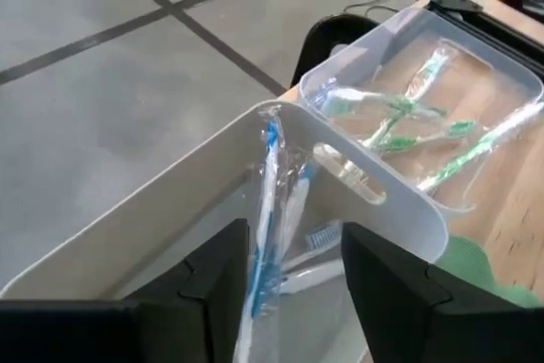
- What's the along-axis gap between the gripper tips and the green cloth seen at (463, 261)?
- Approx. 9.5cm
- Does the green cloth sit on the left-hand side of the gripper in this picture?
- Nope
- What vertical jog, in the tool frame, puts the fingertips in line with the green cloth?
- Down: 7.0cm
